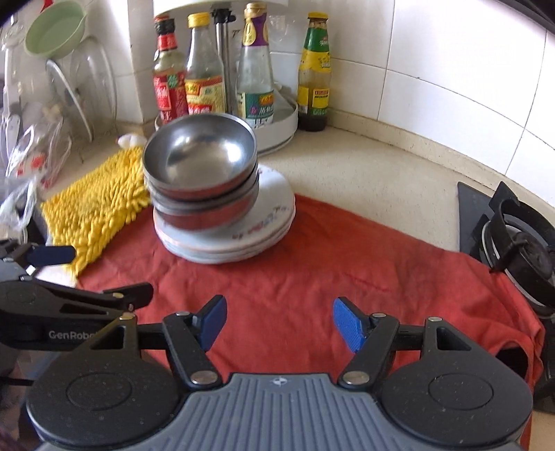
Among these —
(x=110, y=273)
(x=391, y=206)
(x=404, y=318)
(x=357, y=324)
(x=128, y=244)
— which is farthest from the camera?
(x=391, y=206)

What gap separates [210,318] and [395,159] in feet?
1.58

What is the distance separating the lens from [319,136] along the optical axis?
0.51 m

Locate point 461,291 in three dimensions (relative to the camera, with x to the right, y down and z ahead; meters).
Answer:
(0.201, 0.056, 0.234)

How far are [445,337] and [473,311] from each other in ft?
0.65

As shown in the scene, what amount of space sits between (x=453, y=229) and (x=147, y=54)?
0.67 metres

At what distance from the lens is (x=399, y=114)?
0.46 m

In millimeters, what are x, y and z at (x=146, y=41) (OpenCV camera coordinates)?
(-282, -424, 369)

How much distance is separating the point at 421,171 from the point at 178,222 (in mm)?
439

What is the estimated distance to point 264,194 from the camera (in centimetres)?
31.3

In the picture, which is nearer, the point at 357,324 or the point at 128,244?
the point at 357,324

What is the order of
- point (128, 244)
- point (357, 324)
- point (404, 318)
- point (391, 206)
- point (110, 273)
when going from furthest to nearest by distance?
point (391, 206) → point (128, 244) → point (110, 273) → point (404, 318) → point (357, 324)

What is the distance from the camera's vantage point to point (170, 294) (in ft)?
0.80

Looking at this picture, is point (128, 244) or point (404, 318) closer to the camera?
point (404, 318)

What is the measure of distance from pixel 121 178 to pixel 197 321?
1.252 feet

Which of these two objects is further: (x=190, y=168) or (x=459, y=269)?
(x=459, y=269)

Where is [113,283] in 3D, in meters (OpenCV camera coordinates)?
(-0.189, 0.048, 0.248)

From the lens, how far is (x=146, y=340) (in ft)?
0.27

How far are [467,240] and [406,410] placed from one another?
361 millimetres

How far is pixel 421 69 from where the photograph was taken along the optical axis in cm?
37.1

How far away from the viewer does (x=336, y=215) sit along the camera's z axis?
328mm

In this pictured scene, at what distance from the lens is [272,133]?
0.41 meters

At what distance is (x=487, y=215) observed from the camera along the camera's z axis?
35.0 centimetres
